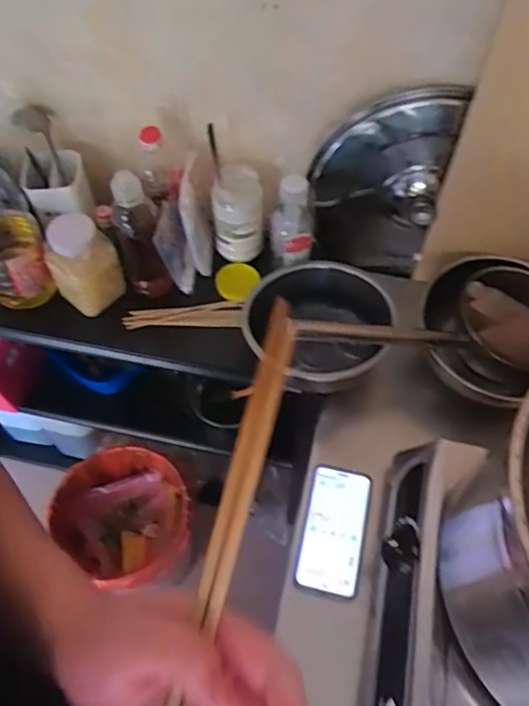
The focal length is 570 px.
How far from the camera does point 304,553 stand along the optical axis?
75.8 centimetres

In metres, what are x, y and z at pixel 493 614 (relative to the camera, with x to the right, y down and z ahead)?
(0.270, 0.308, 0.678)

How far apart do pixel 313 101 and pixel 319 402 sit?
47.7 cm

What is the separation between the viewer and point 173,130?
0.924 m

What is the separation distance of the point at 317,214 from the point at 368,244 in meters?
0.108

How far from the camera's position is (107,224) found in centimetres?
90.8

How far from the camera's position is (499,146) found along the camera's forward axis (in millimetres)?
765

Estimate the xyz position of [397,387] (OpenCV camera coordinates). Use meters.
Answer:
(0.211, 0.055, 0.909)

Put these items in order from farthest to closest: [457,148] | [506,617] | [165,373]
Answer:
1. [165,373]
2. [457,148]
3. [506,617]

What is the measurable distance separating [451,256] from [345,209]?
0.632 feet

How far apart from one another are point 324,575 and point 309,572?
1.9cm

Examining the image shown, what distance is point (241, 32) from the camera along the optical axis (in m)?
0.736

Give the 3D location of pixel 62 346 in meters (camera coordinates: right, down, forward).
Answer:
(-0.336, -0.010, 0.958)

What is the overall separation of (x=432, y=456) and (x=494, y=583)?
162 mm

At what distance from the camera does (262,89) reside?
0.851 meters

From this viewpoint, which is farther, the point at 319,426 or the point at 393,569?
the point at 319,426

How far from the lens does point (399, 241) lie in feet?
3.289

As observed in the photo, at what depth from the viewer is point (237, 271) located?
3.292 ft

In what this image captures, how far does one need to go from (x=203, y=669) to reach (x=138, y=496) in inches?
47.00

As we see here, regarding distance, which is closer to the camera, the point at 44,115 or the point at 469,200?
the point at 469,200

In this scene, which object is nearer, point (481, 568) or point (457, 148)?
point (481, 568)

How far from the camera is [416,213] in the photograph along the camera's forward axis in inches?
34.94

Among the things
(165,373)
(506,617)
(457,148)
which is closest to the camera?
(506,617)
